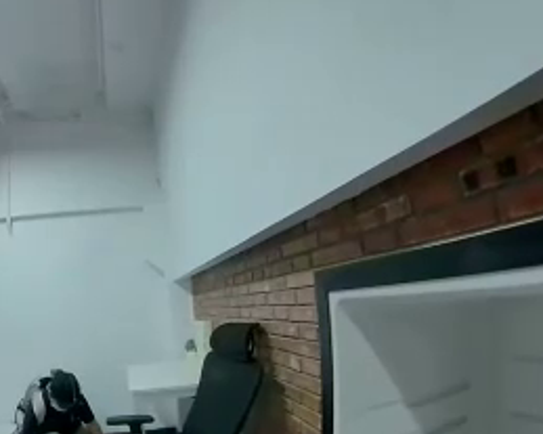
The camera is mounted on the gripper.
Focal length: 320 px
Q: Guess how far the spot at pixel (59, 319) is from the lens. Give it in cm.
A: I'd say 210.2 centimeters.
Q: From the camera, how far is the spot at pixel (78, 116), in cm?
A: I'd estimate 265.0 centimeters.
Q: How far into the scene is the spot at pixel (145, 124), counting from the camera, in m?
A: Close to 2.894 meters.
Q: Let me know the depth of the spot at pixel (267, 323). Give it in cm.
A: The camera is 135.5 centimeters from the spot at pixel (267, 323).
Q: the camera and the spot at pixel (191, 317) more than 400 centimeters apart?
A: No.
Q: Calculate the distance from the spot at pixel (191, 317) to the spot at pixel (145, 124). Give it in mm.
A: 1854 millimeters
